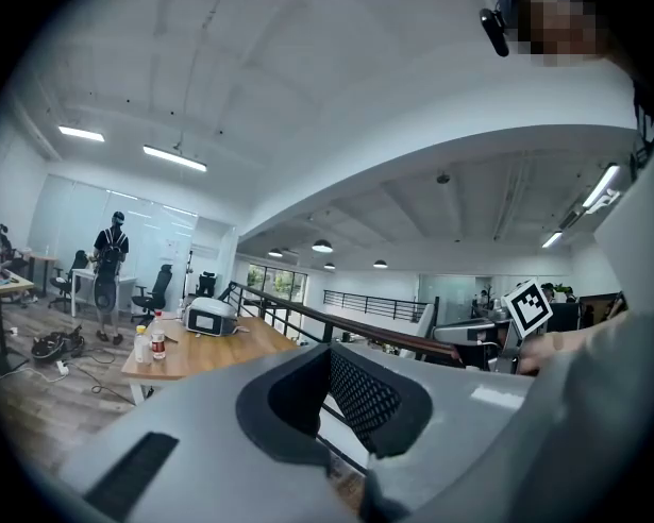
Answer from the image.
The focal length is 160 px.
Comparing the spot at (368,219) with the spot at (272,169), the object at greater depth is the spot at (368,219).
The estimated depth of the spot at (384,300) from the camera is 6.51 m.
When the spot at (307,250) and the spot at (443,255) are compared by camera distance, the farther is the spot at (307,250).
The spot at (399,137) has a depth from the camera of 1.00 m.
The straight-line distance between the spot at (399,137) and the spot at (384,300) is 6.39 m.
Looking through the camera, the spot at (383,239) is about 6.26 m away.
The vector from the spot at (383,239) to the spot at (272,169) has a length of 4.82 m.
